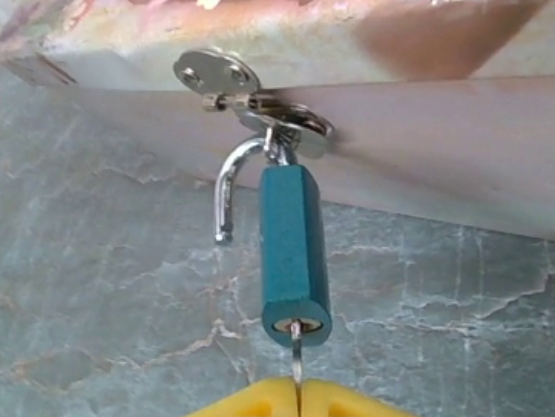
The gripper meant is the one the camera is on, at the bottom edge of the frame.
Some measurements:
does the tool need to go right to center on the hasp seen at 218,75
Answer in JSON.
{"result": false}

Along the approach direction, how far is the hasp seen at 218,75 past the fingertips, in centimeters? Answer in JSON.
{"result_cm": 4.4}

